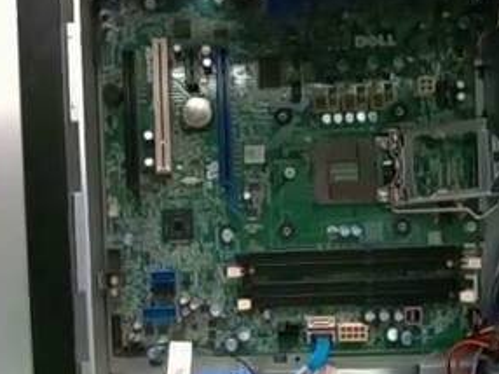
Give me the width of the green motherboard, please. Answer: around 247mm
How far does the green motherboard lie from the point of view of this shot? Answer: around 454mm
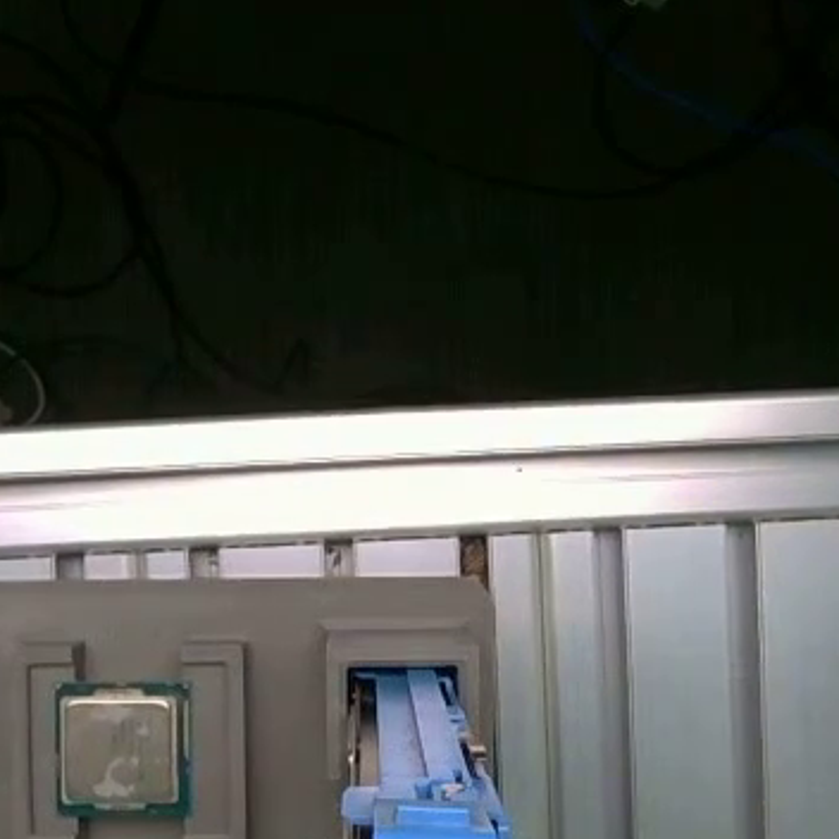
Give me the width of the processor chip, please. Answer: around 35mm
How far does the processor chip lie from the point of view of this shot? Answer: around 262mm
